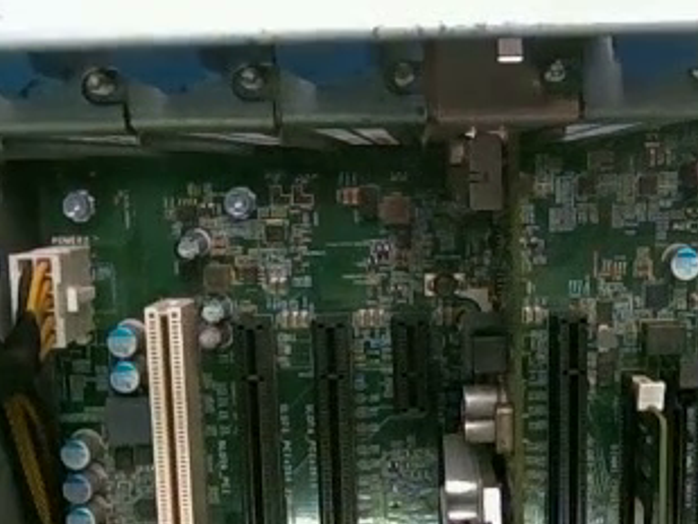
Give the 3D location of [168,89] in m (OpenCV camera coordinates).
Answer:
(-0.023, -0.022, 0.119)

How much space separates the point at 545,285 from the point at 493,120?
0.372ft

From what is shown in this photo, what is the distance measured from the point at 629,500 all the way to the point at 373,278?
9.1 cm

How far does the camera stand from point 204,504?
240 millimetres

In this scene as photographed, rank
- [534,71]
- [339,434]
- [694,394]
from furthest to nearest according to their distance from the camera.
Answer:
1. [339,434]
2. [694,394]
3. [534,71]

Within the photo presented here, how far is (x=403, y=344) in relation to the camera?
9.04 inches

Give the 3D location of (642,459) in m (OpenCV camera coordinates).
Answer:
(0.076, 0.051, 0.221)

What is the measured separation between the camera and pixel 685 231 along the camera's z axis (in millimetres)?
224

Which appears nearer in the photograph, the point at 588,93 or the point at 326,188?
the point at 588,93

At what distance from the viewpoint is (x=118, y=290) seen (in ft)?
0.785

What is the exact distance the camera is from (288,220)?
0.767ft

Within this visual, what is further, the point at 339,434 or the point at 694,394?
the point at 339,434

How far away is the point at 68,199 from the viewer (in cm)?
23.7

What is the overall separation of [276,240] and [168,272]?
0.098 feet

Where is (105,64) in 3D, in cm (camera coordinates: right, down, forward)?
(-3.2, -2.6, 12.2)

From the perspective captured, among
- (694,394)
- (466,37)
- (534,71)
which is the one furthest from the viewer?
(694,394)

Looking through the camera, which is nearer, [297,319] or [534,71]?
[534,71]

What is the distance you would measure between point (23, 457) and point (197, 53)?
0.155 m

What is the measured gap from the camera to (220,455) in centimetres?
24.2

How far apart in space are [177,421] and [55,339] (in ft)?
0.116

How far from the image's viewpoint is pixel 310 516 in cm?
24.0

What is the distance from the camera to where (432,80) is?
12.0cm
